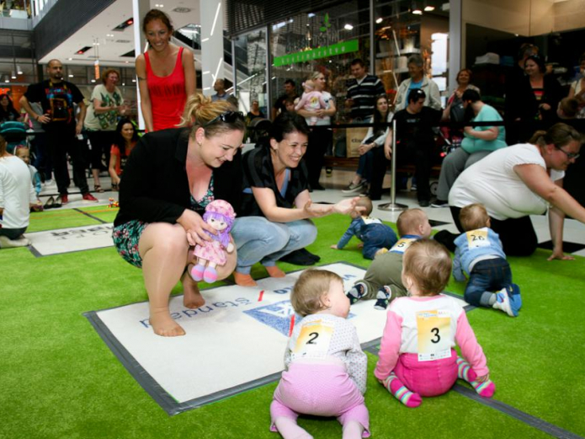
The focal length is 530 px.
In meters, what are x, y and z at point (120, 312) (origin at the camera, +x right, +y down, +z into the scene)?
(-0.81, 0.44, 2.52)

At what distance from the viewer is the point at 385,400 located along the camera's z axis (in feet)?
5.53

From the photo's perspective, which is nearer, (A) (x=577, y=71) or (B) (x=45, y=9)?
(A) (x=577, y=71)

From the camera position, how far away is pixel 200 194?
2.44 meters

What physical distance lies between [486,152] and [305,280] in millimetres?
4038

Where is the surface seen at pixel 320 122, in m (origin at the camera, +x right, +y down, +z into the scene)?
(0.38, -1.32, 7.26)

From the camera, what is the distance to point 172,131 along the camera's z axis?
7.64 ft

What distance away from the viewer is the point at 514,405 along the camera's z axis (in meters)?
1.65

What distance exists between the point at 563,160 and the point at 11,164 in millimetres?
3662

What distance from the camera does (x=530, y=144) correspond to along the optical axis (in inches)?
129

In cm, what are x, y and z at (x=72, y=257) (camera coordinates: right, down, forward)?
(-151, 26, 366)

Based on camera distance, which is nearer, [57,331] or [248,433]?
[248,433]

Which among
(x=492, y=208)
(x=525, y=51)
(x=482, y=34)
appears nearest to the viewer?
(x=492, y=208)

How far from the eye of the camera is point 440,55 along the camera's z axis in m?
7.49

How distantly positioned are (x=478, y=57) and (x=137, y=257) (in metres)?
6.38

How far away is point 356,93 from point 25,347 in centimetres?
556

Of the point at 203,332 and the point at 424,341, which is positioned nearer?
the point at 424,341

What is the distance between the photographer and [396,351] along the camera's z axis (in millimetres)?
1665

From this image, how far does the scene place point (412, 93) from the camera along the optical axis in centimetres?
611

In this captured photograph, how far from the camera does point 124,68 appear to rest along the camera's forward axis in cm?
2403

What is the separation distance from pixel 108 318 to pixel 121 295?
1.21ft

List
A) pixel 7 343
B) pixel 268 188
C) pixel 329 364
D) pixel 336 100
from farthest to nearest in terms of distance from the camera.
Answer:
pixel 336 100, pixel 268 188, pixel 7 343, pixel 329 364

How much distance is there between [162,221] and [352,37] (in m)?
7.49
